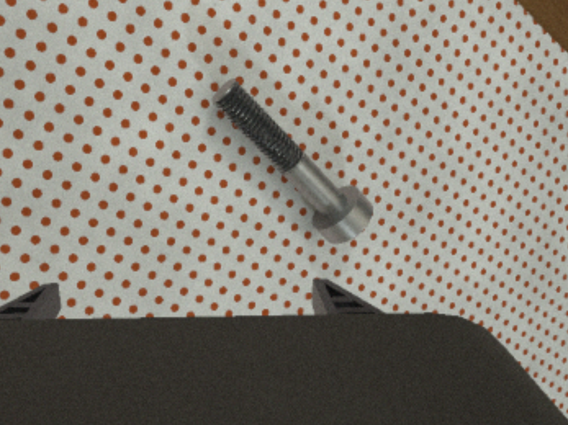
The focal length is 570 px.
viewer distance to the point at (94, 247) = 26.6 centimeters
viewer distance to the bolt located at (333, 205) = 29.7 centimeters
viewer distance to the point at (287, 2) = 29.5 centimeters
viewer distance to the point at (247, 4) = 28.6 centimeters
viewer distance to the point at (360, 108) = 32.4 centimeters
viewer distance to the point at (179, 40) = 27.2 centimeters
